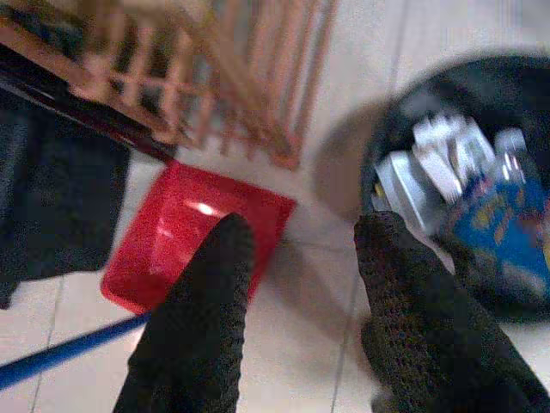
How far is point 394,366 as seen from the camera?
74 mm

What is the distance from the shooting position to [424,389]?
0.062 metres

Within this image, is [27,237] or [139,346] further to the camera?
[27,237]

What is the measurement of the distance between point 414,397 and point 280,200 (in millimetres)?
551

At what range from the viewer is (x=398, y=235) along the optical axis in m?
0.082

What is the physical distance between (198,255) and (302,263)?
53.4cm

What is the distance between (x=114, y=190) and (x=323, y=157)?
0.397 meters

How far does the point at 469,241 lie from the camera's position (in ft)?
1.422

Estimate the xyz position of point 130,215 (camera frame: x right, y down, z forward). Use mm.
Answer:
(-298, 19, 705)

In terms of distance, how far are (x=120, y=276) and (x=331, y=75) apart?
49.8 centimetres

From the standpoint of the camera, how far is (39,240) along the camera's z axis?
519 millimetres

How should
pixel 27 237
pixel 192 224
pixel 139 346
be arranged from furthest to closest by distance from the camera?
pixel 192 224
pixel 27 237
pixel 139 346

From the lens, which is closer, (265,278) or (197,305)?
(197,305)

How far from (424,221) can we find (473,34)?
1.118 ft

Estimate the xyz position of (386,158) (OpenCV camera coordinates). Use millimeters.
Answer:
(152, -66, 491)

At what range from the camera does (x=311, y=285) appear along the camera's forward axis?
1.958ft

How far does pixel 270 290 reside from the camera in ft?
2.007

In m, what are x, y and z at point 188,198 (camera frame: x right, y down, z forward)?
(-0.169, -0.015, 0.664)

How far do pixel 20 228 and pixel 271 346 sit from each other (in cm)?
42.2

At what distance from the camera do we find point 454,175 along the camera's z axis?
1.448ft

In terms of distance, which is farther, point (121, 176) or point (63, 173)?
point (121, 176)

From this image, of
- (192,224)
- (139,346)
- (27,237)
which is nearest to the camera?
(139,346)

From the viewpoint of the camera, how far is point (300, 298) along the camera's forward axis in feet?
1.966
